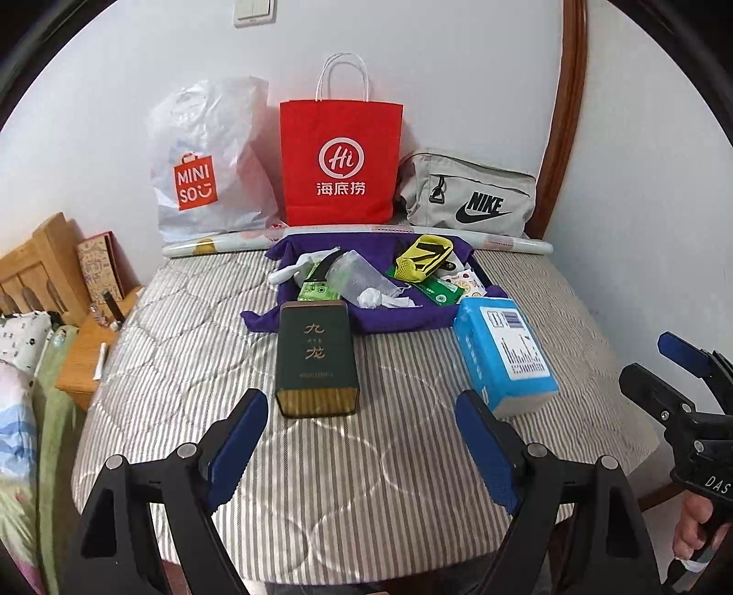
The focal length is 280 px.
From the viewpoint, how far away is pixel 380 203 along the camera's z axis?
55.3 centimetres

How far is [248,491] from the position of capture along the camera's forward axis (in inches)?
8.72

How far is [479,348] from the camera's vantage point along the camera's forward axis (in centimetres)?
30.9

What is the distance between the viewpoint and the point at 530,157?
1.986 feet

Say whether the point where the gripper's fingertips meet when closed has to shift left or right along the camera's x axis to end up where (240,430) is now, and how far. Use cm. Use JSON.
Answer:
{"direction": "left", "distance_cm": 4.1}

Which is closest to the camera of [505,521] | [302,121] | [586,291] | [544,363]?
[505,521]

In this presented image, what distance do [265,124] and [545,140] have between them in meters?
0.746

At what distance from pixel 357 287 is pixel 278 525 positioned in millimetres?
315

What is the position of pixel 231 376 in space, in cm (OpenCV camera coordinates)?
(-16.0, 7.3, 31.4)

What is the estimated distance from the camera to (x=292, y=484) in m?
0.234

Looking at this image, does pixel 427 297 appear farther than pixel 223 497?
Yes

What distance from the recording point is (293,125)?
412 millimetres

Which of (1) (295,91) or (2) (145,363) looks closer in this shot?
(2) (145,363)

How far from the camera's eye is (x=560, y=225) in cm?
64.8

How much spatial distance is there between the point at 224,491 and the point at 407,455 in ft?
0.774

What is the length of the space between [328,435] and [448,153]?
1.860 feet

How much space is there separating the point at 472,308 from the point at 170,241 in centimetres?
57.0

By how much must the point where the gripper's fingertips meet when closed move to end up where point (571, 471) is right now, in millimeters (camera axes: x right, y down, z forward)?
(64, 12, -72)

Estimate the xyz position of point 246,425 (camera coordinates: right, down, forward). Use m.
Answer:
(-0.042, 0.039, 0.091)

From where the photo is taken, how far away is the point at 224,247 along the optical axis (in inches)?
18.86

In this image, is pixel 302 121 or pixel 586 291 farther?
pixel 586 291

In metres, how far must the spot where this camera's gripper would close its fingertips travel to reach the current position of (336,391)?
0.130

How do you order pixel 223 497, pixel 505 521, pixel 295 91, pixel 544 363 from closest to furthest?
pixel 223 497 < pixel 505 521 < pixel 544 363 < pixel 295 91

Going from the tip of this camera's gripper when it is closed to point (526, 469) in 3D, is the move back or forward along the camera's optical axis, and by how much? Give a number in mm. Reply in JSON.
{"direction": "back", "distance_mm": 66}

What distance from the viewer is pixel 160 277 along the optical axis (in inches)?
17.17

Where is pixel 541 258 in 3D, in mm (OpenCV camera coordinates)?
(453, -150, 595)

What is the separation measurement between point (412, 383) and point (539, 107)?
803mm
